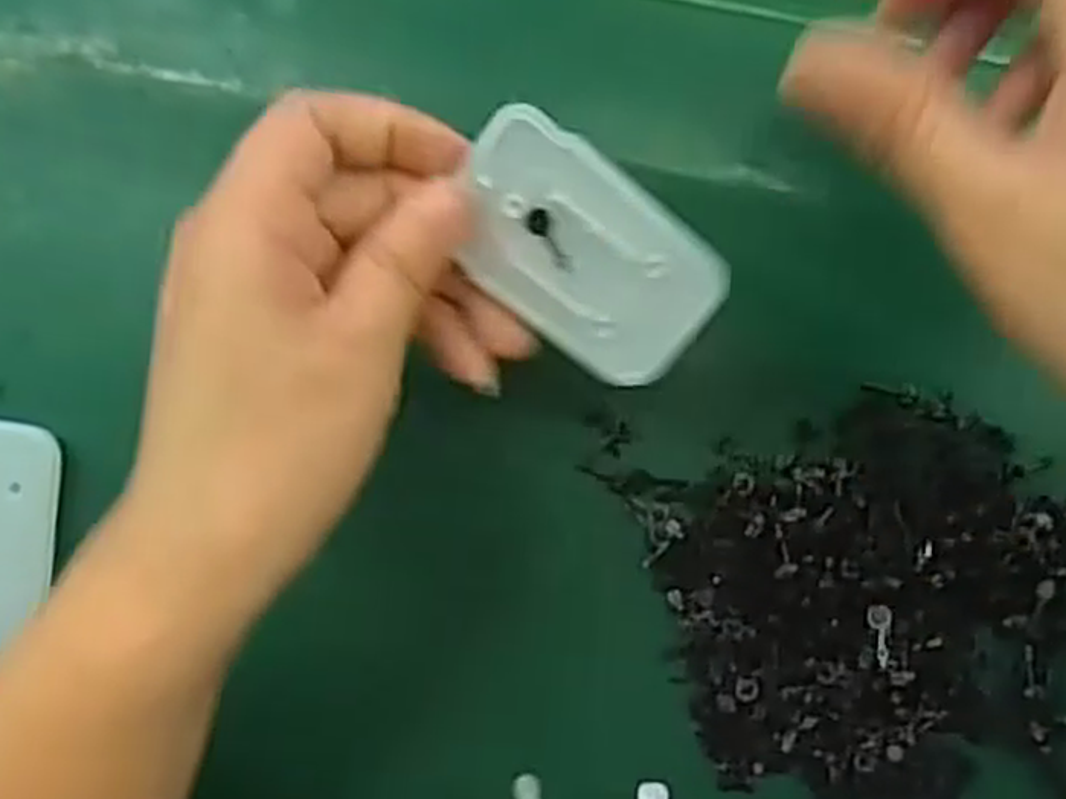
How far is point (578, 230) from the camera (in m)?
0.289
